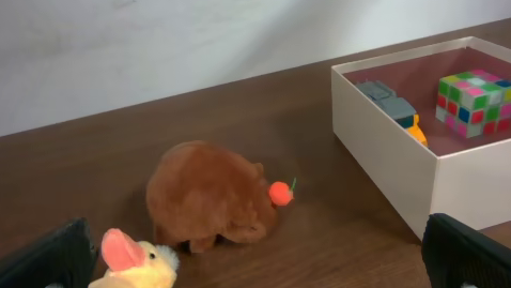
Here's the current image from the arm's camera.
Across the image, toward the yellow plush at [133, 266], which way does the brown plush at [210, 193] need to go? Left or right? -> left
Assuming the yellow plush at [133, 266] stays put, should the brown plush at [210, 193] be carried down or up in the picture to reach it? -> down
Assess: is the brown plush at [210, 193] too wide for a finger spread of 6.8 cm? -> Yes.
